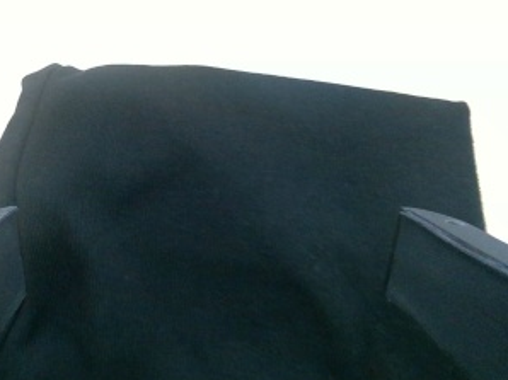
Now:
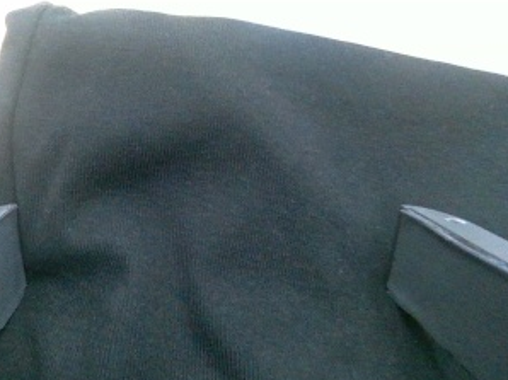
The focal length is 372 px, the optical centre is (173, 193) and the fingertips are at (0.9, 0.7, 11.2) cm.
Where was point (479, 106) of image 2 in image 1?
[423, 127]
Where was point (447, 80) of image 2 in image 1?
[393, 107]
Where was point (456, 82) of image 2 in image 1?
[401, 108]
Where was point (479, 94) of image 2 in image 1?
[422, 117]
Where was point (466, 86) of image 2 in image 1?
[410, 110]
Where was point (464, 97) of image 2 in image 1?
[409, 121]
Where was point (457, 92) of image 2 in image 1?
[403, 117]
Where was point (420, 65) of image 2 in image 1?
[369, 95]
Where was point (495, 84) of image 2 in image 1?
[435, 108]
